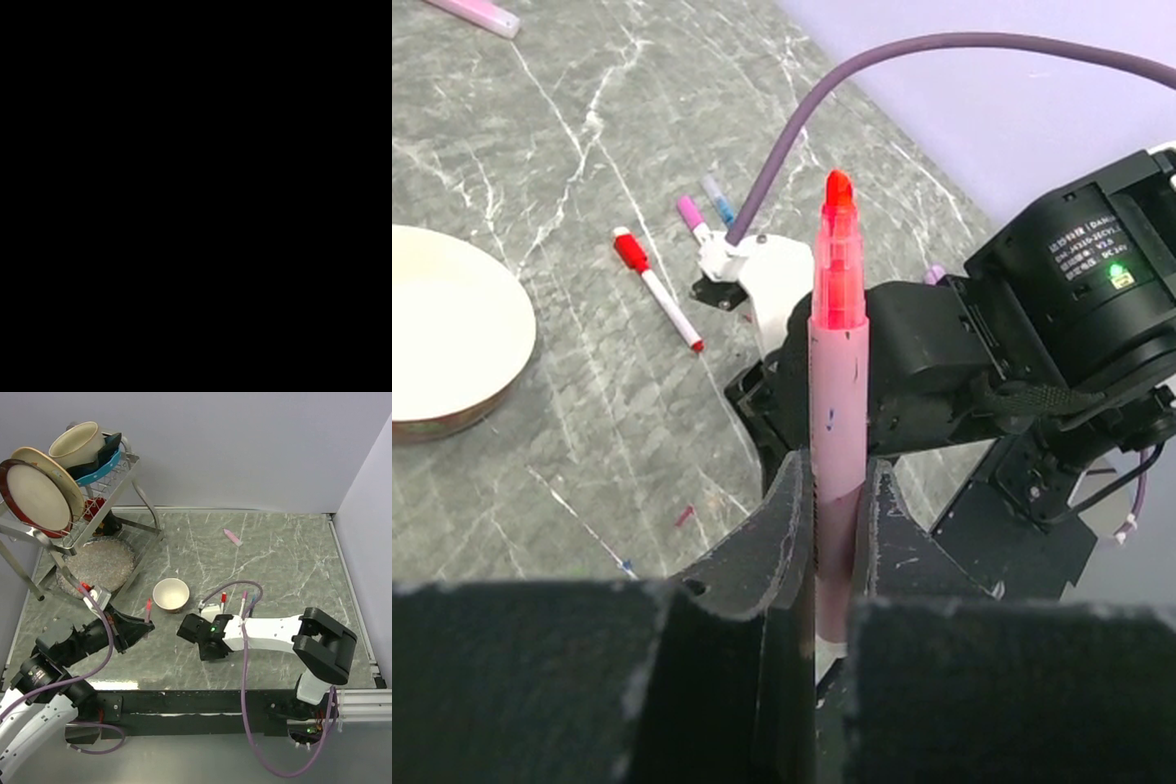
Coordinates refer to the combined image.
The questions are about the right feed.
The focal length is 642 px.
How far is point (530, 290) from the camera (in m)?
0.419
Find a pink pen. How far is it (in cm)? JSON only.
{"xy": [840, 343], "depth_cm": 11.3}
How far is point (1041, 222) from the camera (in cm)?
24.1
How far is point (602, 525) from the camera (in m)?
0.367
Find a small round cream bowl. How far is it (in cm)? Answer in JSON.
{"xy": [421, 335], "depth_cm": 35.1}
